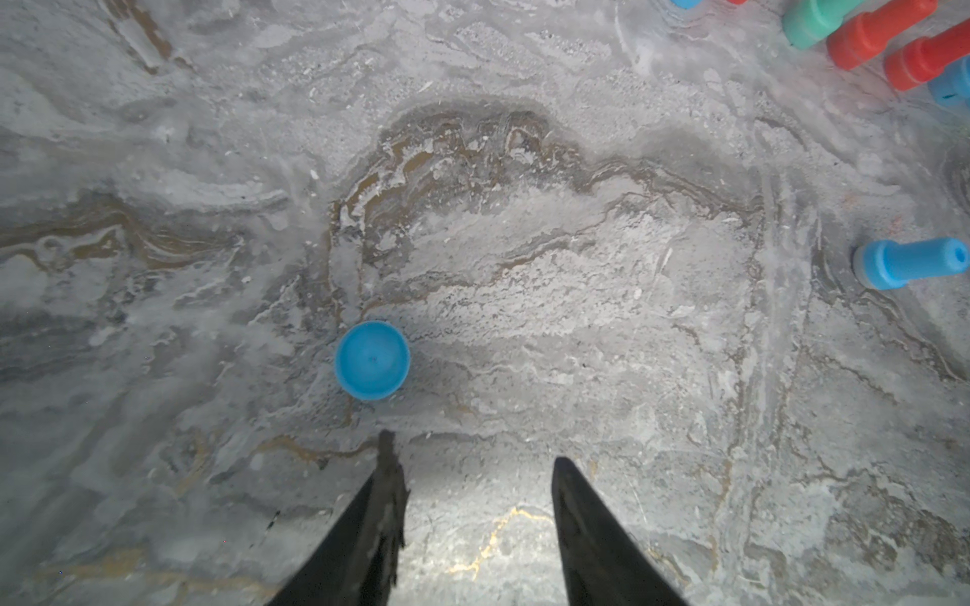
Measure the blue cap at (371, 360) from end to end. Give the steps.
Physical size ≈ 2.6 cm
Edge pixels: (345, 334), (398, 387)
Size in pixels = √((398 - 345)² + (387 - 334)²) = 75 px
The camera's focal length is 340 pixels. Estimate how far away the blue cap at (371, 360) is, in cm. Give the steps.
Depth = focal length × physical size / size in pixels = 340 × 2.6 / 75 = 11.8 cm
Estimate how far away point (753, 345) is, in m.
0.174
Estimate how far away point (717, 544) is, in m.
0.155
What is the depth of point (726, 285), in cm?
17.5
